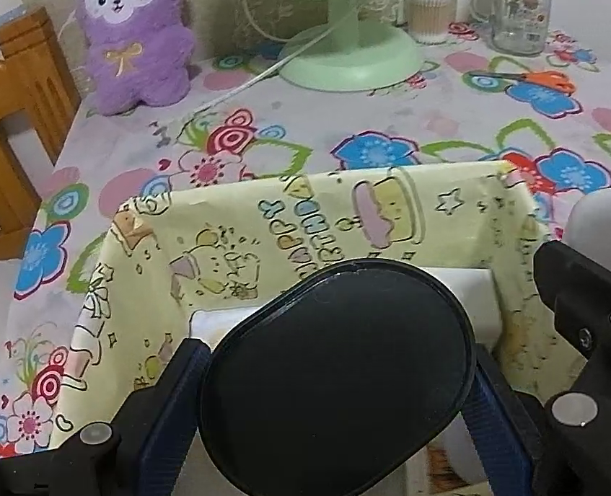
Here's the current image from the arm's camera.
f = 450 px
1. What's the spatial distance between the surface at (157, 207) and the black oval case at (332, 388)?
13.6 centimeters.
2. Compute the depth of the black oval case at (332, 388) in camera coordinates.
10.5 centimeters.
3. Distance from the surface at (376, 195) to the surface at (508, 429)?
14.1 centimeters.
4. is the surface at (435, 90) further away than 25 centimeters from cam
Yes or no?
Yes.
